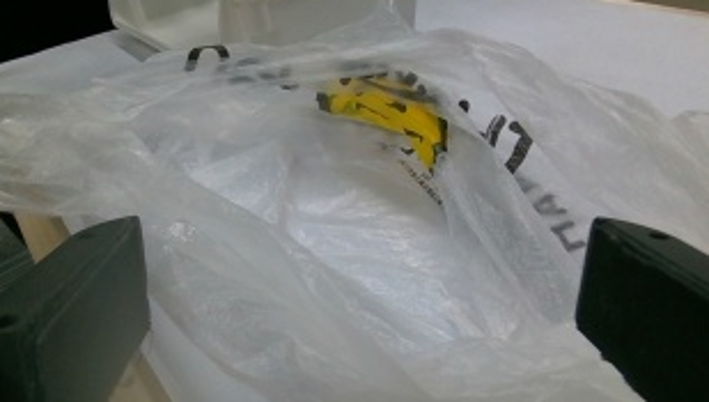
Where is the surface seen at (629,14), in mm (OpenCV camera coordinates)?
(241, -164, 458)

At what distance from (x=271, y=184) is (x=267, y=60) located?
69mm

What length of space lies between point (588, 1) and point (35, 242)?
1.679ft

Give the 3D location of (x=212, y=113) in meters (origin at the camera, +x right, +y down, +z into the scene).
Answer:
(-0.083, -0.051, 0.285)

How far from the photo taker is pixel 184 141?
286 millimetres

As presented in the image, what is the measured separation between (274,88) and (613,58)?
265mm

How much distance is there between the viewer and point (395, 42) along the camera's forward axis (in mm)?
249

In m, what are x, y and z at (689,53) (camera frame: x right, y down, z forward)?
(0.246, -0.108, 0.387)

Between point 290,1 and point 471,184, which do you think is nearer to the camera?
point 471,184

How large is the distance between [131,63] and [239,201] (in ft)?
0.899

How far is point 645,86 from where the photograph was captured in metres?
0.354

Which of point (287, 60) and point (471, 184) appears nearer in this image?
point (471, 184)

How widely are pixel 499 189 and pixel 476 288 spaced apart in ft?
0.136

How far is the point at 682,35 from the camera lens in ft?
1.361

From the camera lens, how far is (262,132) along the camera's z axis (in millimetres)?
298

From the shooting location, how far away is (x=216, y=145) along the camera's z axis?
11.56 inches

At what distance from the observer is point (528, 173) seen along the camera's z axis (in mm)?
209

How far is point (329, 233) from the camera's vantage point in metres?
0.247

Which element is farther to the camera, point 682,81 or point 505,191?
point 682,81

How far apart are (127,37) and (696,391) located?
1.844 ft

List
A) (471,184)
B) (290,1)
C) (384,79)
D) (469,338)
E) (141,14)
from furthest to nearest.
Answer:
(141,14), (290,1), (384,79), (471,184), (469,338)

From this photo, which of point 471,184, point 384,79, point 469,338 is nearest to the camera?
point 469,338

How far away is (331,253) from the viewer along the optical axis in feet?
0.772
